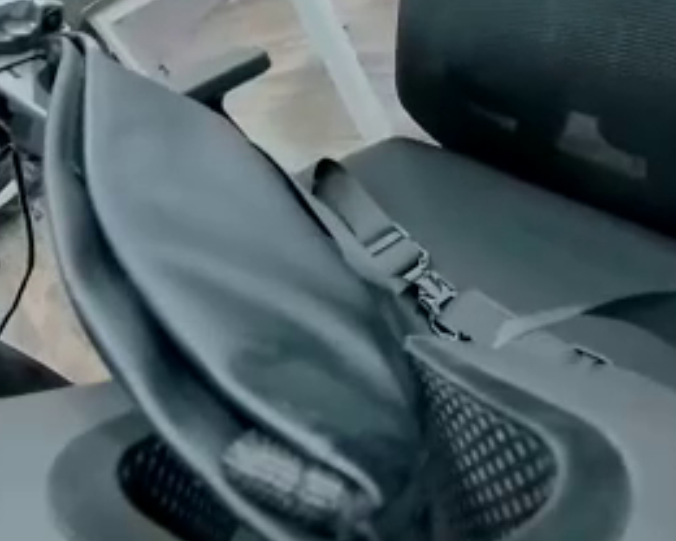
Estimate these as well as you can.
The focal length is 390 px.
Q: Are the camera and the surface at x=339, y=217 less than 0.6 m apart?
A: Yes
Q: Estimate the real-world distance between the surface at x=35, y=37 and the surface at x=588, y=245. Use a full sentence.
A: The vector from the surface at x=35, y=37 to the surface at x=588, y=245 has a length of 0.458 m.
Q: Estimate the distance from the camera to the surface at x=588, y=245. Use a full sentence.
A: The scene depth at the surface at x=588, y=245 is 0.313 m.
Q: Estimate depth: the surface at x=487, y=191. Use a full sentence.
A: The scene depth at the surface at x=487, y=191 is 0.393 m.
